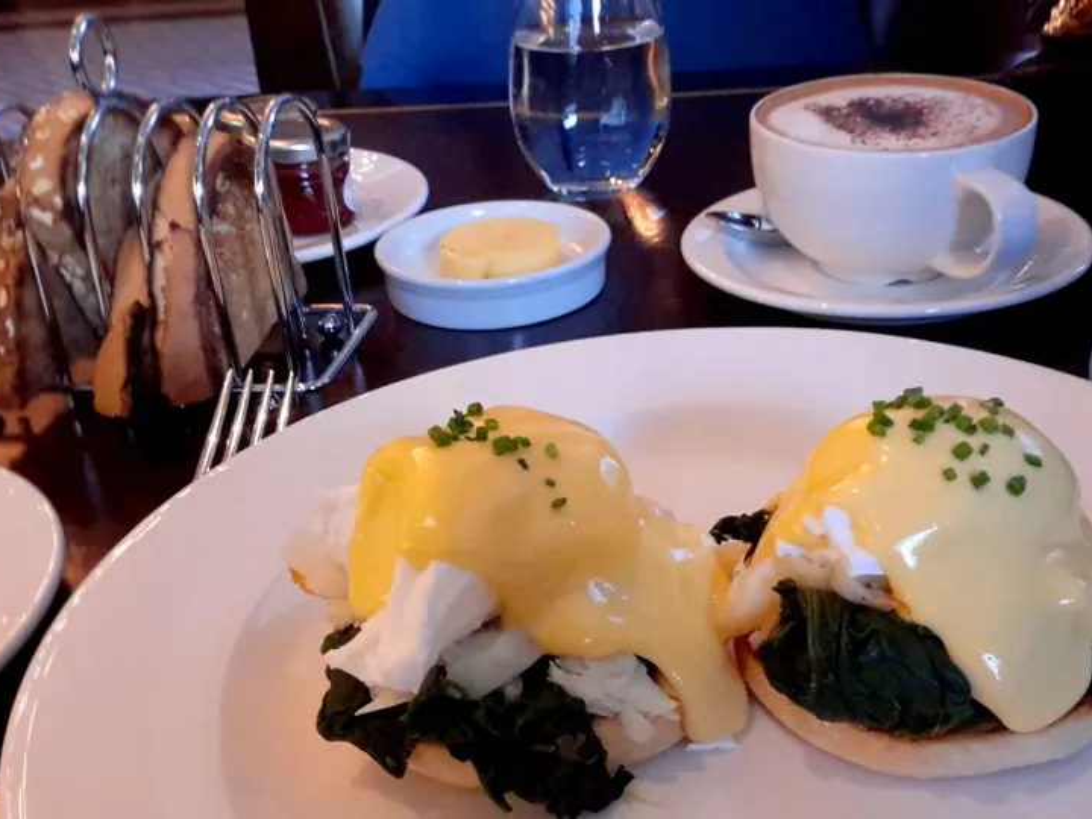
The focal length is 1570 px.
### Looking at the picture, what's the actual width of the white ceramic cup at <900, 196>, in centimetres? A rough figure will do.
Around 10 centimetres

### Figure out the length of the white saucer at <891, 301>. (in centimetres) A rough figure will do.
Around 15 centimetres

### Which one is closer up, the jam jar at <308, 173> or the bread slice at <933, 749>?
The bread slice

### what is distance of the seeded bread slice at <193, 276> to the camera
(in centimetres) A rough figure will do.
Around 53 centimetres

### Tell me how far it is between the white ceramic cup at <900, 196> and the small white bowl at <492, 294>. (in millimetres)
Around 154 millimetres

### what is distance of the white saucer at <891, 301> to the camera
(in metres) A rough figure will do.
Around 0.58 metres

